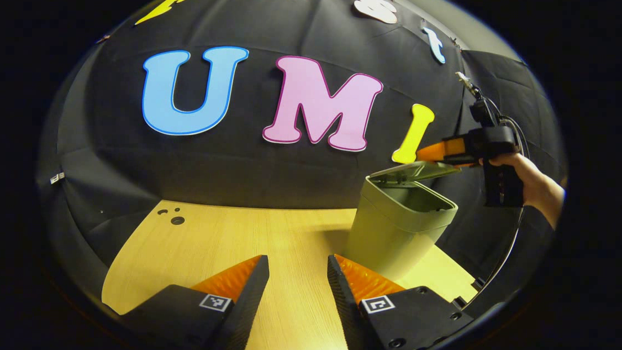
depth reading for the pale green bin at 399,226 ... 29.2 centimeters.
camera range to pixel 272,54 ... 37.6 centimeters.
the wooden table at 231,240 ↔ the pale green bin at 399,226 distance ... 46.2 centimeters.
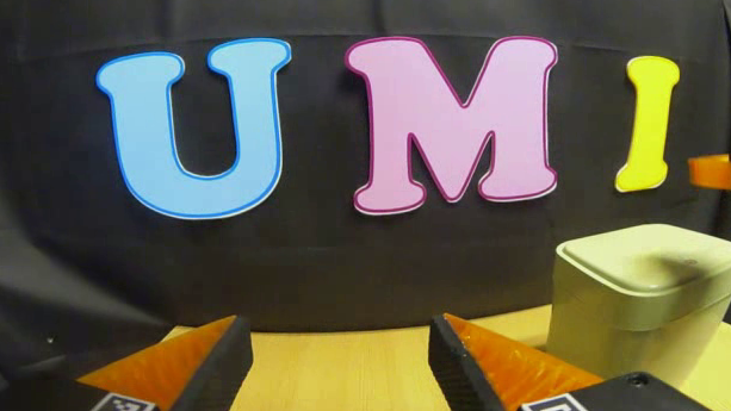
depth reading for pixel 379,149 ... 57.4 centimeters.
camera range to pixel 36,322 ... 58.5 centimeters.
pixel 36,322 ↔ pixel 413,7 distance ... 106.1 centimeters.
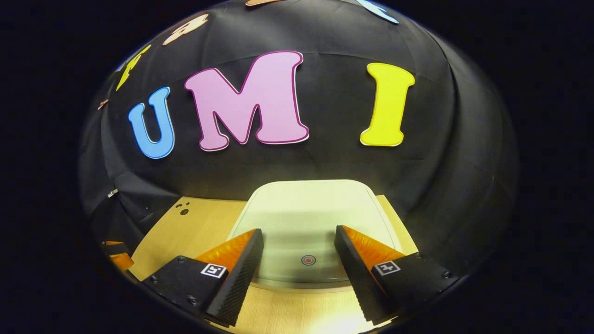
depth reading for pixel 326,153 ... 43.7 centimeters.
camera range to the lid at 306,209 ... 20.2 centimeters.
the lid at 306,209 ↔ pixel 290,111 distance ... 28.2 centimeters.
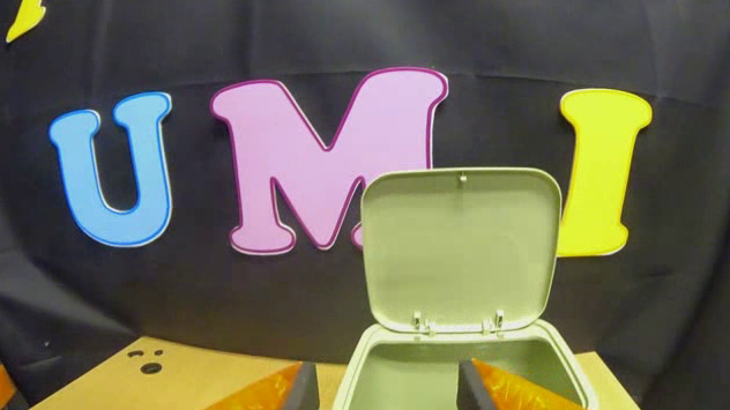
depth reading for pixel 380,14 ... 46.4 centimeters.
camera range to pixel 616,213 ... 49.2 centimeters.
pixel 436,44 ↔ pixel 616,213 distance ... 40.4 centimeters.
